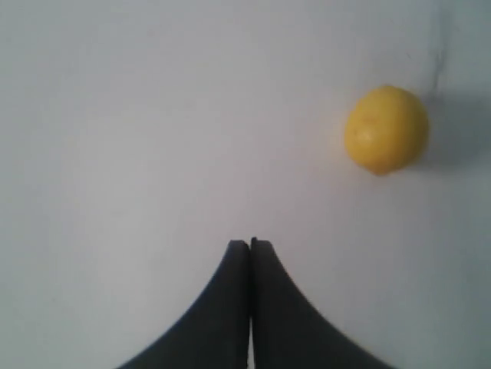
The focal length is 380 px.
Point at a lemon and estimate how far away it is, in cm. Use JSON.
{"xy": [386, 128], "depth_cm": 24.3}
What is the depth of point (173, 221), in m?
0.295
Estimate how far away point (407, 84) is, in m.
0.307
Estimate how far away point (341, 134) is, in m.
0.303
